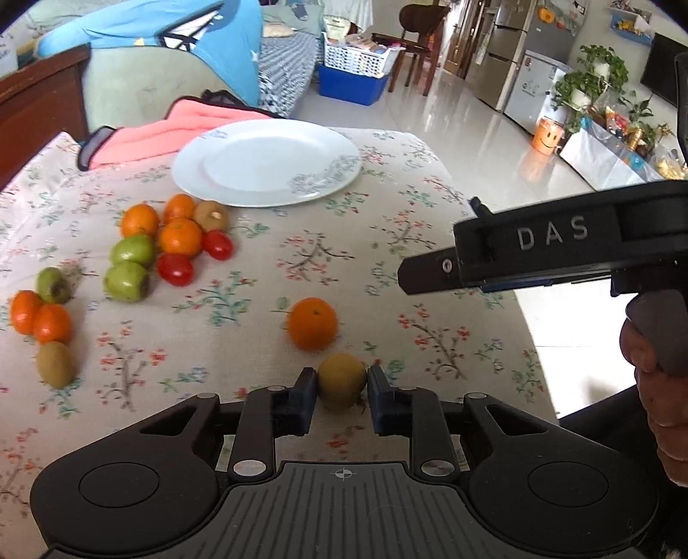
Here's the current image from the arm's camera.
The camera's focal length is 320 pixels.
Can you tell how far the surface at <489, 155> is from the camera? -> 1.470 metres
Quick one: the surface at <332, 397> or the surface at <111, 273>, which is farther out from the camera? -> The surface at <111, 273>
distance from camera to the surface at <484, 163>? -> 1.362 metres
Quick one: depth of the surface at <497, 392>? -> 0.194 metres
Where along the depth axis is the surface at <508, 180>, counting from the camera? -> 1.300 metres
